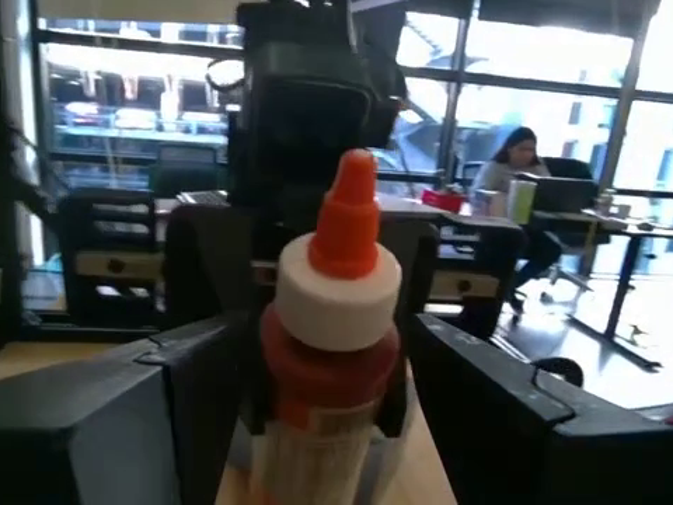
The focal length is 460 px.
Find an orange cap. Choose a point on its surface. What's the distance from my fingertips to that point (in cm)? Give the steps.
Where the fingertips would meet: pixel (335, 331), depth ≈ 10.9 cm
Orange cap: pixel (344, 243), depth ≈ 9.4 cm
Ahead = object depth − fingertip depth = 9.4 − 10.9 = -1.5 cm
Right of the fingertips ≈ 0.0 cm
Down from the fingertips ≈ -2.1 cm
Total distance = √(ahead² + right² + down²) = √((-1.5)² + 0.0² + (-2.1)²) = 2.6 cm
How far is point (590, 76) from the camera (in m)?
3.267
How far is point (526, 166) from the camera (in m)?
2.717
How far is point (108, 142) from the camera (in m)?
3.274
